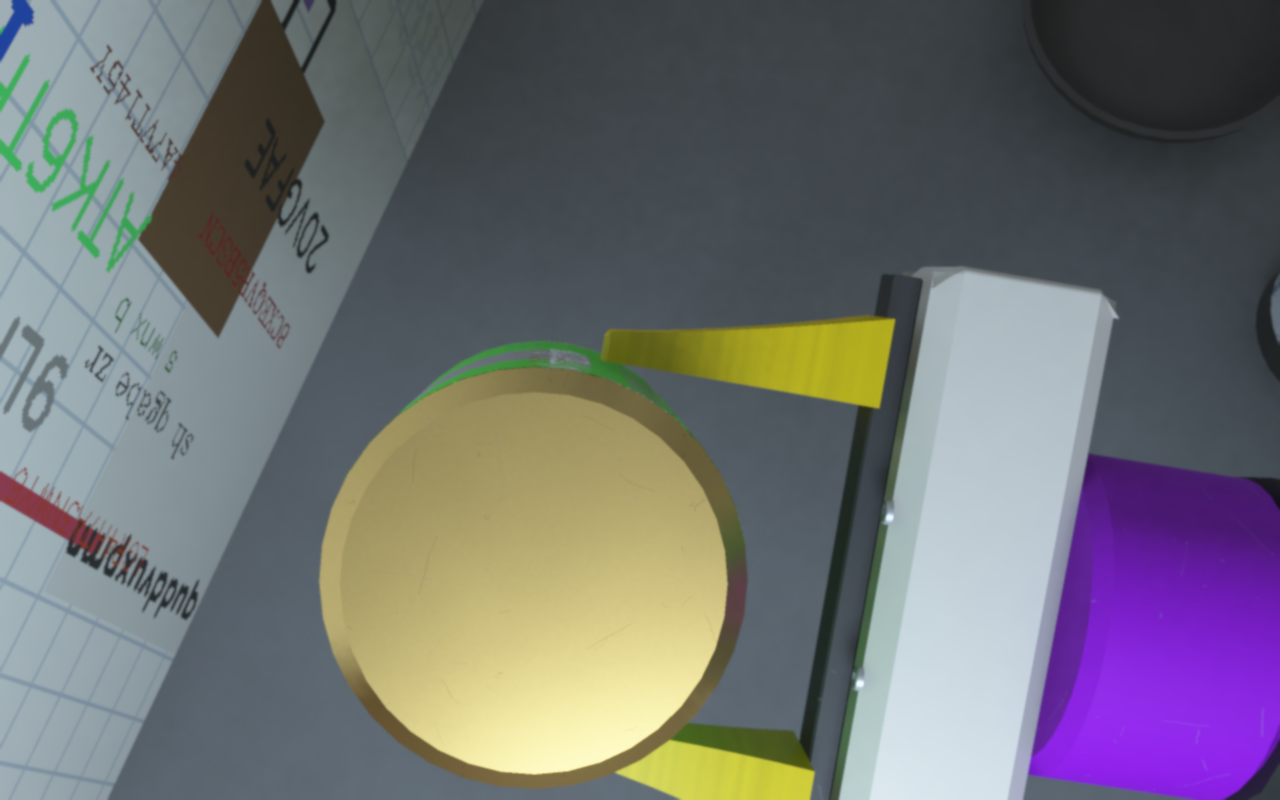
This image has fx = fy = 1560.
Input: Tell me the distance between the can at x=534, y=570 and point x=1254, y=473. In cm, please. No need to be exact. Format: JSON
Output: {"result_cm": 35}
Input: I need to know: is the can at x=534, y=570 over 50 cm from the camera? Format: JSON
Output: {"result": false}
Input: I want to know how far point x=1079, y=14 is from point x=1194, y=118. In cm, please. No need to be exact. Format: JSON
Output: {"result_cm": 6}
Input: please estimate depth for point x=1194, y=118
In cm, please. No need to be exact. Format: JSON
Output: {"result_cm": 57}
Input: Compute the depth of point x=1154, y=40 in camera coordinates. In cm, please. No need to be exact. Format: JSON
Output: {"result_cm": 58}
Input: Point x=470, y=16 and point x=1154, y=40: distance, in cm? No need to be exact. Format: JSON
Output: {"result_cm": 25}
